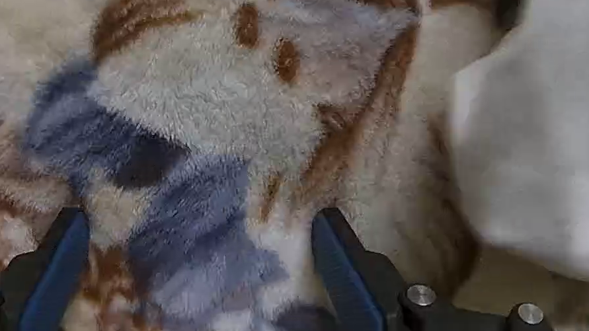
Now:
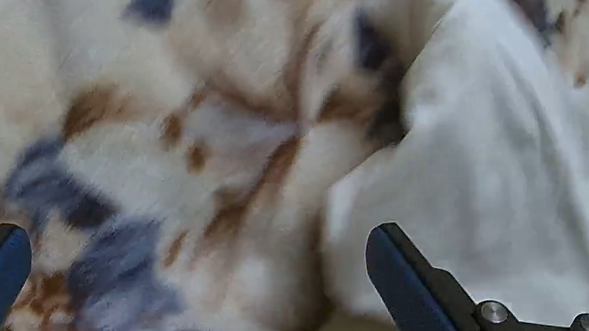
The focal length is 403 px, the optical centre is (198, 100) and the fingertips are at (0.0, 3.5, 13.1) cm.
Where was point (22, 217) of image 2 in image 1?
[55, 175]
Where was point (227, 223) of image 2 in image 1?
[333, 155]
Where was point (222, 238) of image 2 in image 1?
[328, 176]
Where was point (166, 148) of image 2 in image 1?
[239, 58]
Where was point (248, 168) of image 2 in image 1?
[354, 75]
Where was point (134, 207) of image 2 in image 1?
[208, 144]
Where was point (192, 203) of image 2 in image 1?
[284, 130]
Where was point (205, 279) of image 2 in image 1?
[309, 235]
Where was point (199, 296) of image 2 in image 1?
[303, 258]
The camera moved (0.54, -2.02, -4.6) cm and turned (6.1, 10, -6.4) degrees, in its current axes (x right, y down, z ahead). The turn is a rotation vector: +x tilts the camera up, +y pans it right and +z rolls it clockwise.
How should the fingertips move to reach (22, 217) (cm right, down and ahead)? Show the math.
In image 1: (55, 175)
Lens distortion: too large to triangulate
Depth: about 13.7 cm
Right of the camera: about -6.6 cm
Down from the camera: about 4.4 cm
From the fingertips = (right, down, depth) - fingertips = (-6.6, 4.4, 13.7) - (0.0, 3.5, 13.1) = (-6.6, 0.9, 0.6) cm
Is that point where the fingertips would close? no
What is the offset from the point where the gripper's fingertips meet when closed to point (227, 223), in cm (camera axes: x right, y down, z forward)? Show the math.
In image 1: (333, 155)
Lens distortion: too large to triangulate
Depth: about 14.9 cm
Right of the camera: about 1.1 cm
Down from the camera: about 4.7 cm
From the fingertips = (right, down, depth) - fingertips = (1.1, 4.7, 14.9) - (0.0, 3.5, 13.1) = (1.1, 1.2, 1.8) cm
Is that point where the fingertips would close? maybe
